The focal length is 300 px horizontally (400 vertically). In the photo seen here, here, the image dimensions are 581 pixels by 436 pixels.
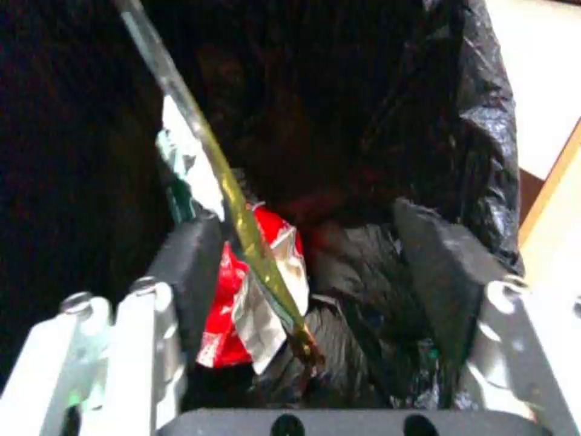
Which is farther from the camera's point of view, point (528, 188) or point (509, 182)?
point (528, 188)

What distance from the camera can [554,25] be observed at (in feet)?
1.13

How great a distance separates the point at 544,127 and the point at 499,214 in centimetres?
35.0

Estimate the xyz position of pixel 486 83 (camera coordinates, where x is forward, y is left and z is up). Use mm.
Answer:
(120, -81, 41)

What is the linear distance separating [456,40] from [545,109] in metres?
0.33

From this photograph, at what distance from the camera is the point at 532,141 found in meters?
0.38

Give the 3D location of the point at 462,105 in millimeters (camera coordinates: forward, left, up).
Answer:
(134, -79, 39)

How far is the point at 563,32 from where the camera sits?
0.34 meters

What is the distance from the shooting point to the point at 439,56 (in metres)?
0.15

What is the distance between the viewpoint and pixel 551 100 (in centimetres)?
35.5

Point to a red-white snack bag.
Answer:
(239, 302)

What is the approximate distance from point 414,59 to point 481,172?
63 mm

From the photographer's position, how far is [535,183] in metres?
0.38

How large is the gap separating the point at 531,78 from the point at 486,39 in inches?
13.38

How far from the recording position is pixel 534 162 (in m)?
0.38

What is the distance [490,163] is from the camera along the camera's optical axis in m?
0.12

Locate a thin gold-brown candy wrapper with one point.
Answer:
(242, 230)
